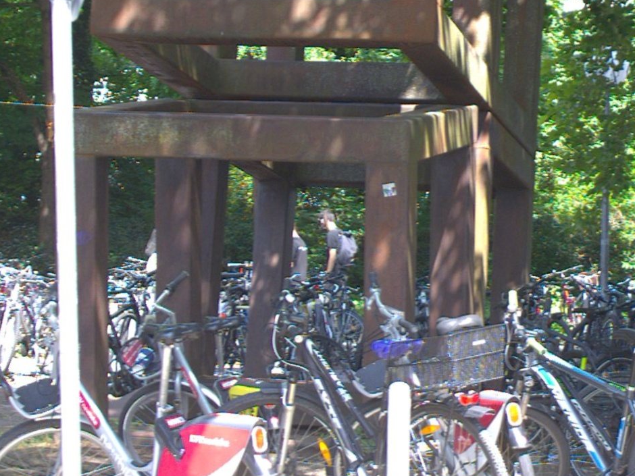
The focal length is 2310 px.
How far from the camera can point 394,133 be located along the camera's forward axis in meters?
13.6

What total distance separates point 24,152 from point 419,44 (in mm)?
28020

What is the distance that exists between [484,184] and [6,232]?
2954 cm

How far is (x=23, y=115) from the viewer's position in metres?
42.3

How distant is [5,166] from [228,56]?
31341 millimetres

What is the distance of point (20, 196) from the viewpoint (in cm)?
4497

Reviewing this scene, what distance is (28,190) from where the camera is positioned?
44592mm

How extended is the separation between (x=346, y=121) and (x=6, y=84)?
2967 centimetres

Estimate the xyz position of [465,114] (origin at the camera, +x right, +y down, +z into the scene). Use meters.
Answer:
(0.96, -0.79, 14.96)

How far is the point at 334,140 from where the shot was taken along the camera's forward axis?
44.8 feet

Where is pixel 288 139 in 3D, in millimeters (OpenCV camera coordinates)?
(-173, -581, 13781)

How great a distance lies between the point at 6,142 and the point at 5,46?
1703 mm

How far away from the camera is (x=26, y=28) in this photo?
145ft

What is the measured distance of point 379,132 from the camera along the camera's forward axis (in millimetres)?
13588

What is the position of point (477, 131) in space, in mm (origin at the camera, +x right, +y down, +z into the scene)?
(1038, -686, 15001)

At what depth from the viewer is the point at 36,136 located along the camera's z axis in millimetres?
41689

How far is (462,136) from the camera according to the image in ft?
47.7

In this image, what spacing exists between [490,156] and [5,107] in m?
30.1
